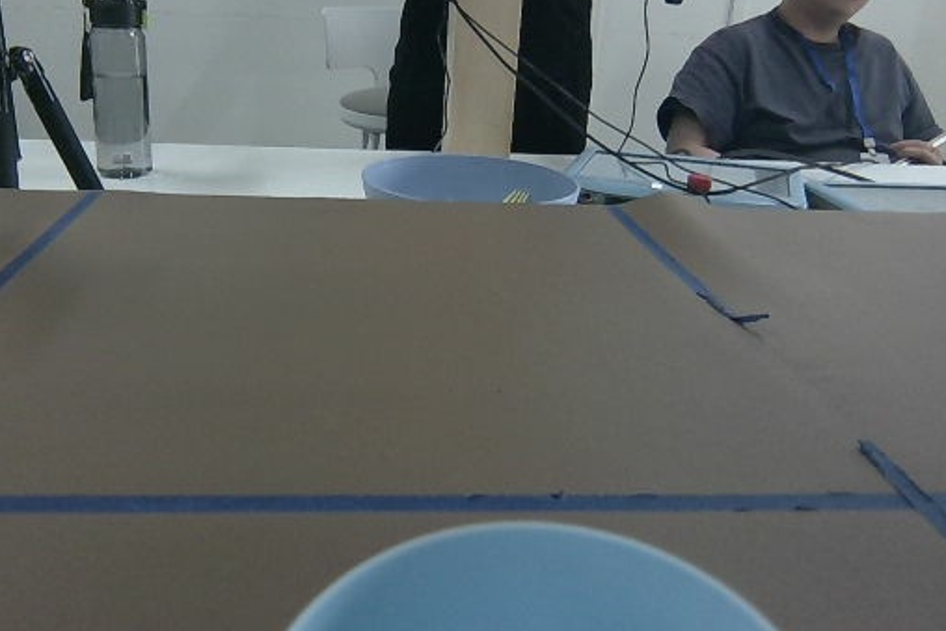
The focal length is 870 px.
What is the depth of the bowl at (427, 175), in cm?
79.7
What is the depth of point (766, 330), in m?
0.464
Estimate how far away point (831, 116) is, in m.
1.628
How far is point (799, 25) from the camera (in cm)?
162.2
